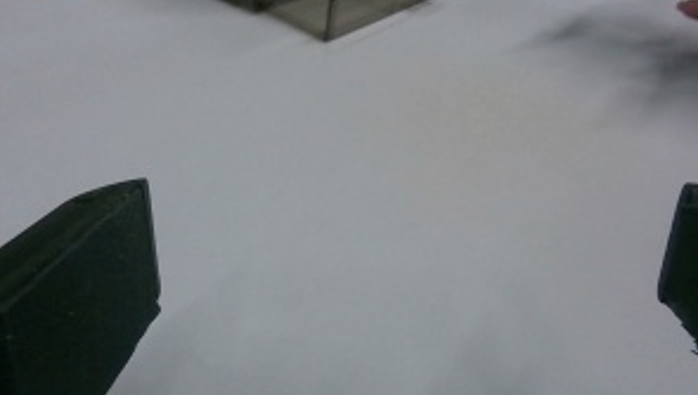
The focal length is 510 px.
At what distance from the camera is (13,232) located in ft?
0.608

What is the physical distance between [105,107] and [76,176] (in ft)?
0.179

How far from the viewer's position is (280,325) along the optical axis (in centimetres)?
16.7

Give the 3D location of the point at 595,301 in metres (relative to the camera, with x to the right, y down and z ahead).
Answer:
(0.091, 0.038, 0.188)

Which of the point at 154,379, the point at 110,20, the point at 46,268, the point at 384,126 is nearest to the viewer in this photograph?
the point at 46,268

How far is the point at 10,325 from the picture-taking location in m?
0.057

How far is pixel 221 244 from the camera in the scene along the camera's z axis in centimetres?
19.1

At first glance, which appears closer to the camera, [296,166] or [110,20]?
[296,166]

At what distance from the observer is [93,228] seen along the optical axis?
0.233 feet

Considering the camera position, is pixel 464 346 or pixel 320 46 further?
pixel 320 46

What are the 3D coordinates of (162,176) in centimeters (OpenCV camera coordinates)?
(-7.9, -0.9, 21.7)

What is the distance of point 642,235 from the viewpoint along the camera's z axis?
8.63 inches

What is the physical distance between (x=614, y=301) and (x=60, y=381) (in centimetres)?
18.3

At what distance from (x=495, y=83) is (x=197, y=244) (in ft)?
0.694

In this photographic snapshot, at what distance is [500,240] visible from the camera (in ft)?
0.684

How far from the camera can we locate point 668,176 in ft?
0.840

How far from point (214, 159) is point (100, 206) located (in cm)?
15.7

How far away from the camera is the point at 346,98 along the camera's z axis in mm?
283

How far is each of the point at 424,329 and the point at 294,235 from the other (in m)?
0.061

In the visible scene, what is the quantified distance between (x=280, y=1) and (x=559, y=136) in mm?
210

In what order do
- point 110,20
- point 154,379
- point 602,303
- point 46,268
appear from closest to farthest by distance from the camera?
1. point 46,268
2. point 154,379
3. point 602,303
4. point 110,20

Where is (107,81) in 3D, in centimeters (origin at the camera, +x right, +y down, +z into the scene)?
(-12.9, -6.2, 27.3)
